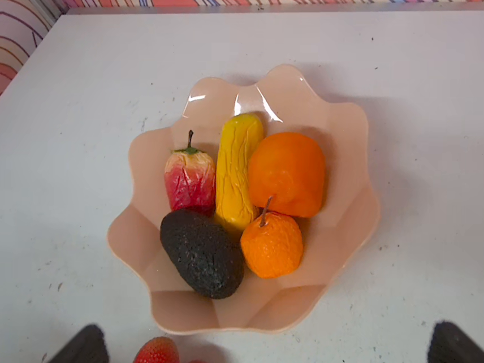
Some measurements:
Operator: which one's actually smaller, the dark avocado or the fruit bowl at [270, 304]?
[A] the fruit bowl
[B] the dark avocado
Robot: B
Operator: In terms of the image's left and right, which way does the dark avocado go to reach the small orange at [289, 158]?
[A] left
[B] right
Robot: B
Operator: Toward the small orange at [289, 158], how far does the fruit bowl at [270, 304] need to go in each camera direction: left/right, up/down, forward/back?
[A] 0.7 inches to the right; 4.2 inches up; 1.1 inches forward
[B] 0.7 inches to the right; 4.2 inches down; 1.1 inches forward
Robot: A
